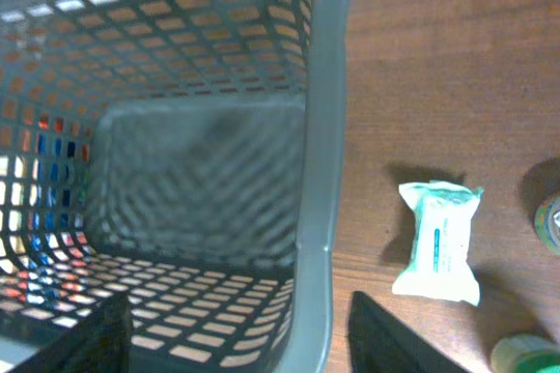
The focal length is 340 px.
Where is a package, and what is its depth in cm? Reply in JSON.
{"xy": [437, 278], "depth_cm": 34.3}
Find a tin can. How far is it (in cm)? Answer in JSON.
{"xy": [557, 237], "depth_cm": 31.6}
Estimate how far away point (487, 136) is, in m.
0.368
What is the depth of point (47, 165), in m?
0.461
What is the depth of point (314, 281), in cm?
14.9
